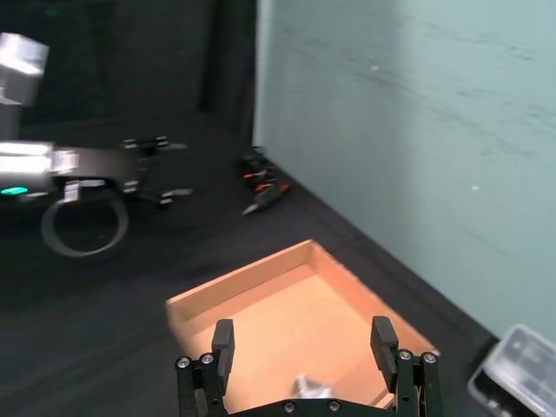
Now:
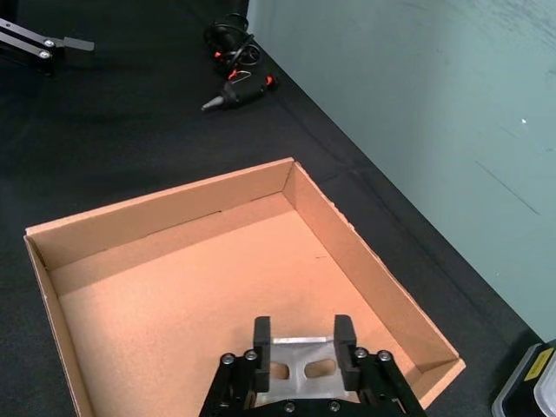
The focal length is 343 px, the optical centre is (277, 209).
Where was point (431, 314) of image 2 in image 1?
[421, 334]
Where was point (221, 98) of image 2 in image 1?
[256, 205]
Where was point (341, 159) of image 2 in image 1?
[344, 235]
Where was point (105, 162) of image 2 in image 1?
[190, 257]
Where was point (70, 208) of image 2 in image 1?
[177, 289]
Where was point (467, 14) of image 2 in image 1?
[418, 120]
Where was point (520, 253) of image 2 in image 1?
[505, 290]
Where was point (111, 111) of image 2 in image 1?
[186, 224]
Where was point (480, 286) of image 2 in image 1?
[456, 311]
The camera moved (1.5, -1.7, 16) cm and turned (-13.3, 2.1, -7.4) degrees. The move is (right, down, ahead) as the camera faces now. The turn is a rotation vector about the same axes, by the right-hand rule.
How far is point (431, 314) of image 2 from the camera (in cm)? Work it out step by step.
Match in image 1: (421, 334)
Lens distortion: small
Without the rotation = (421, 334) rotated by (13.3, -2.1, 7.4) degrees = (387, 264)
Shift in y = 264 - 314 = -50 px
Pixels from centre = 264 - 209 = 55 px
Depth = (focal length · move down - pixels from centre · move ahead) / shift = (343 · (-1.7) - 55 · 16) / (-50) = (-583.1 - 880) / (-50) = -1463.1 / (-50) = 29.3 cm
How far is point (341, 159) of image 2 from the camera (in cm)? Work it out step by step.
Match in image 1: (344, 235)
Lens distortion: small
Without the rotation = (344, 235) rotated by (13.3, -2.1, 7.4) degrees = (333, 163)
Shift in x = 333 - 341 = -8 px, too small to triangulate
Depth by eye ≈ 38.5 cm
